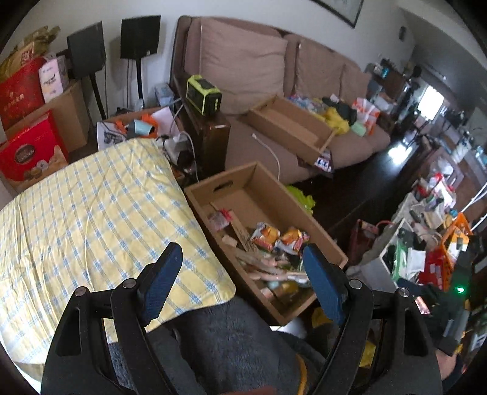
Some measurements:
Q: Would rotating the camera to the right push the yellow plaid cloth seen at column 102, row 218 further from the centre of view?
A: Yes
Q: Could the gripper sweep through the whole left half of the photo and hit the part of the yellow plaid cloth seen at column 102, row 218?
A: Yes
